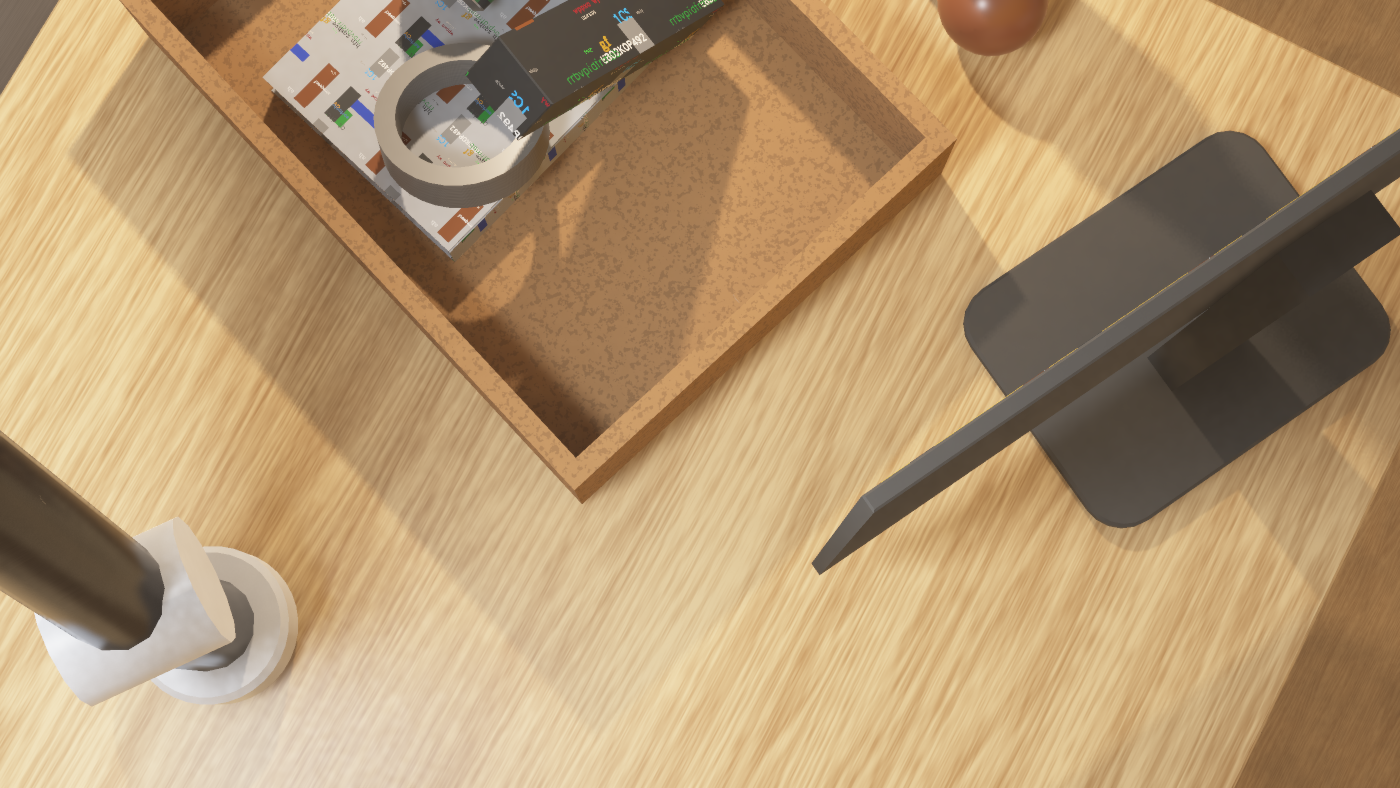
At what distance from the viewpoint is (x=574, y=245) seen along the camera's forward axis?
47.43 inches

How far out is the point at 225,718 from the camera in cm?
116.1

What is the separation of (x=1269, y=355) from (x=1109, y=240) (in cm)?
11.8

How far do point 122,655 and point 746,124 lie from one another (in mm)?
499

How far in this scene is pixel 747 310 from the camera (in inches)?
44.29

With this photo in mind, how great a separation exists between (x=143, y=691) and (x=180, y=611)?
231 millimetres

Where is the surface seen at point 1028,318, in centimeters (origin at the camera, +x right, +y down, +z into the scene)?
(19.8, -4.6, 119.1)

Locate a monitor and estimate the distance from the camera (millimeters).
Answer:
(1158, 395), 1183 millimeters

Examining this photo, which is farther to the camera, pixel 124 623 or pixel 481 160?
pixel 481 160

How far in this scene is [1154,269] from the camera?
1.20m

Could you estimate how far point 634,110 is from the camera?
47.98 inches

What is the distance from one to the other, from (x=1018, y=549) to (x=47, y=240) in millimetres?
619

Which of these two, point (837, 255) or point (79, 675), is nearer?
point (79, 675)

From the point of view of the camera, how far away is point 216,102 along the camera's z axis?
1.14 meters

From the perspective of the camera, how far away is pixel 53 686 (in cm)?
116.4

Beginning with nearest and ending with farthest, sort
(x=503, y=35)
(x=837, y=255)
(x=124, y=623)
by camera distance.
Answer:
(x=124, y=623), (x=503, y=35), (x=837, y=255)

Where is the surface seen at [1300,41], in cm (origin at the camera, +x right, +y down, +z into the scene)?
(65.1, -38.2, 213.8)

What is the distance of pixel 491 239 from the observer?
1205 millimetres
